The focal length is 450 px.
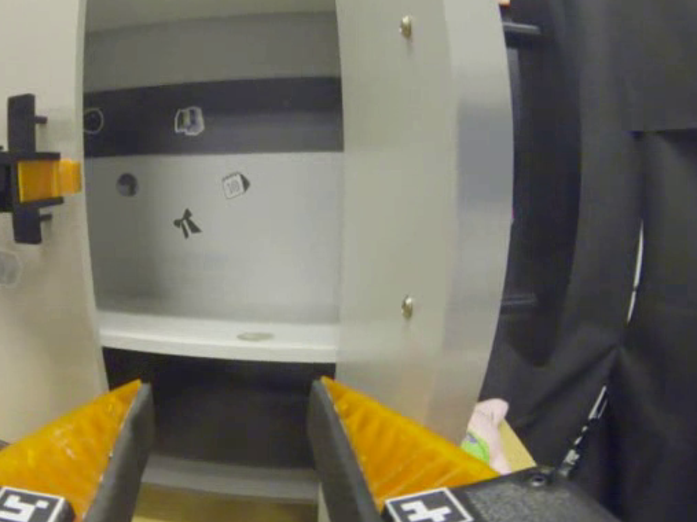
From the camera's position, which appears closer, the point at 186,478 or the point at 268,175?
the point at 186,478

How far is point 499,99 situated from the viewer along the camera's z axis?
93mm

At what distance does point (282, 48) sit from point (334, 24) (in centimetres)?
8.5

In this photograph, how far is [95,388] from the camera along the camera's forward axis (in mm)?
393

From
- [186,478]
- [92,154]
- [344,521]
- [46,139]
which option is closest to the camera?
[344,521]

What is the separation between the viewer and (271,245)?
61.5cm

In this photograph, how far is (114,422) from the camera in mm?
110

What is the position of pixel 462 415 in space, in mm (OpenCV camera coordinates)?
(35, 50, 118)

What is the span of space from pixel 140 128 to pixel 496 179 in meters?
0.60

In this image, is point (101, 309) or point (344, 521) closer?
point (344, 521)

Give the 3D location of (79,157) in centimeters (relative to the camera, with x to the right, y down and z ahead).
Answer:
(-23.1, -10.2, 32.1)

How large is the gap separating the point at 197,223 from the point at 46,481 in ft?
1.84

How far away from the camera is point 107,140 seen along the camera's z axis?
55.9 centimetres

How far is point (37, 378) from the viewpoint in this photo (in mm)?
391

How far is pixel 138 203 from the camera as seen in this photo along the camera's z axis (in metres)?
0.59

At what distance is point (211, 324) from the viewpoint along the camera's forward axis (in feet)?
1.54

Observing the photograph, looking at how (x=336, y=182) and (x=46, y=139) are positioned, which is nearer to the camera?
(x=46, y=139)

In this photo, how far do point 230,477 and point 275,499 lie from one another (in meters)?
0.06

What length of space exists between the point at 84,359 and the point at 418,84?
427 millimetres

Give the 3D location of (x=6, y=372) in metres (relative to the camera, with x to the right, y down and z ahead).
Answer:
(-0.387, 0.167, 0.390)

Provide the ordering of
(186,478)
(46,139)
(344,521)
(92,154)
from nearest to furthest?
(344,521)
(46,139)
(186,478)
(92,154)

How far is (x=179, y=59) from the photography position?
53.0cm

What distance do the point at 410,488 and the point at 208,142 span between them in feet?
1.89
